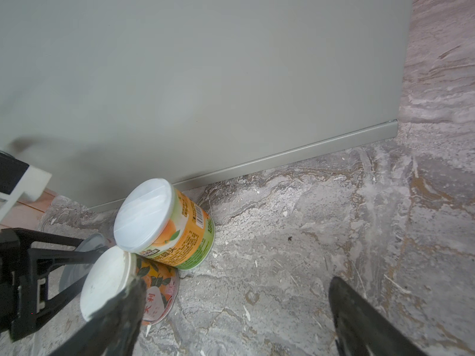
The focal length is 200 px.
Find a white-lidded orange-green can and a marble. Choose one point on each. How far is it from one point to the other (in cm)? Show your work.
White-lidded orange-green can: pixel (164, 227), depth ≈ 18.7 cm
Marble: pixel (407, 215), depth ≈ 16.7 cm
Difference in the image plane ≈ 21.3 cm
Depth difference = 18.7 - 16.7 = 2.0 cm
Distance = √(difference in the image plane² + depth difference²) = √(21.3² + 2.0²) = 21.4 cm
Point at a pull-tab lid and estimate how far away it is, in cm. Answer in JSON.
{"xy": [144, 214], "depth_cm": 19.6}
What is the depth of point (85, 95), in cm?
19.7
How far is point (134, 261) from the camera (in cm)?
19.6
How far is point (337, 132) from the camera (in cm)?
20.9
